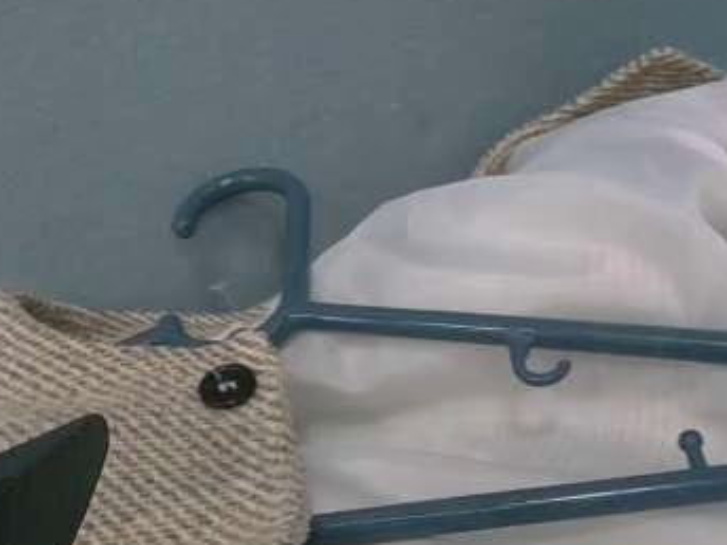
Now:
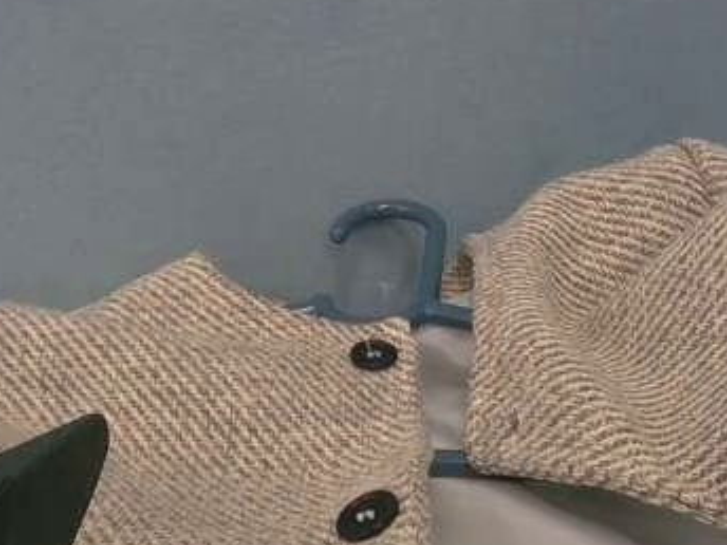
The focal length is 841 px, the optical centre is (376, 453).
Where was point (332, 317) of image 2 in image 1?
[173, 344]
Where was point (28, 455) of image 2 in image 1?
on the gripper
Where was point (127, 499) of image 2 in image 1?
out of view
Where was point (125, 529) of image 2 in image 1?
out of view
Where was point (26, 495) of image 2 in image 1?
on the gripper
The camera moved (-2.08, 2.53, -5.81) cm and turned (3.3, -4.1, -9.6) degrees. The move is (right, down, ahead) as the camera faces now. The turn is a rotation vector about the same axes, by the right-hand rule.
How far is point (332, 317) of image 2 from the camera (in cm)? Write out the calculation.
Match in image 1: (173, 344)
Lens distortion: small
Corrected for the turn = (173, 344) rotated by (-3.3, 4.1, 9.6) degrees = (253, 367)
Parallax in x = 253 - 332 = -79 px
Pixels from centre = 253 - 376 = -123 px
Depth = (focal length · move right - pixels from centre · move ahead) / parallax = (841 · (-2.08) - (-123) · (-5.81)) / (-79) = (-1749.28 - 714.63) / (-79) = -2463.91 / (-79) = 31.2 cm
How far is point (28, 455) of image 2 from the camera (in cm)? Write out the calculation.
Match in image 1: it moves with the camera, so can't triangulate
Depth by eye ≈ 10.5 cm
